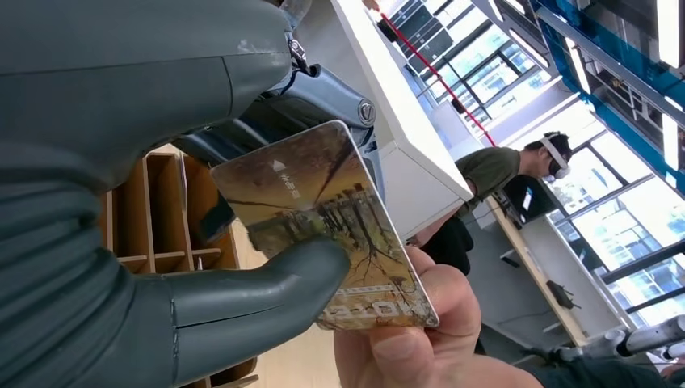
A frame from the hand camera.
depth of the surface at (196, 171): 36.4 centimeters
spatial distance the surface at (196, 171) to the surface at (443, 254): 164.0 centimeters
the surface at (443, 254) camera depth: 182.3 centimeters
